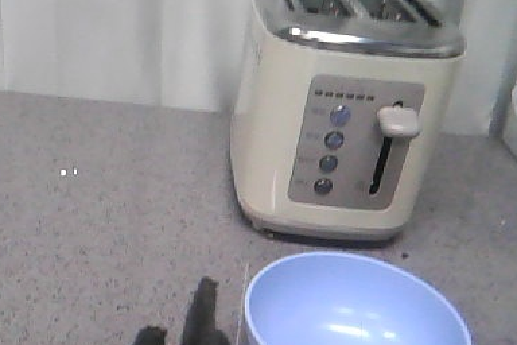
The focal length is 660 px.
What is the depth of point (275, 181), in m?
0.524
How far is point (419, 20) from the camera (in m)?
0.515
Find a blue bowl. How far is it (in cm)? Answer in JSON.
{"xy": [358, 338], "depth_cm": 44.6}
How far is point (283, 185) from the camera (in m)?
0.523
